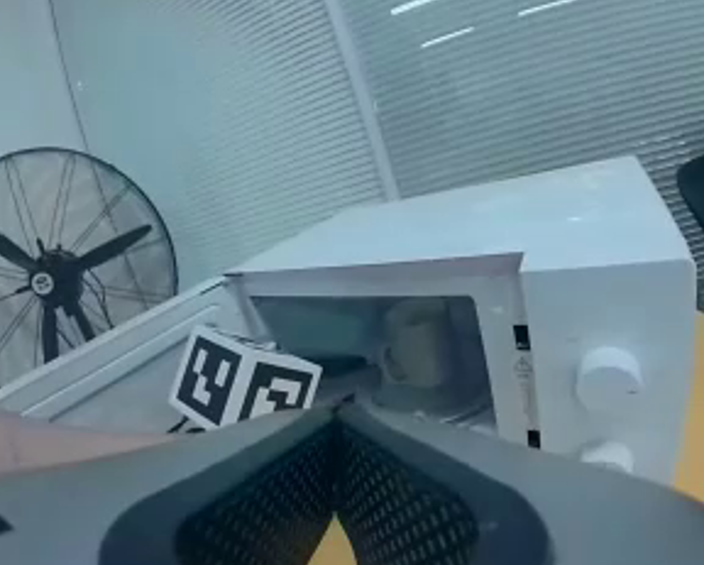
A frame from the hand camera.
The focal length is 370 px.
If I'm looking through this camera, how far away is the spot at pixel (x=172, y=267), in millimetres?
approx. 1038 millimetres
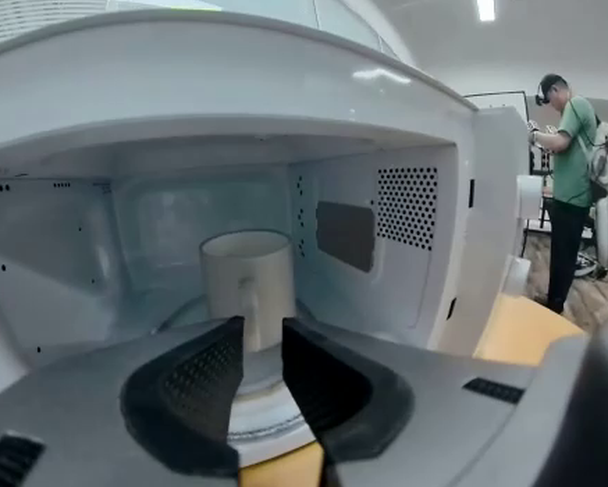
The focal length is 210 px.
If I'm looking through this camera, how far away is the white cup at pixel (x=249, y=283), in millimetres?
approx. 146 millimetres
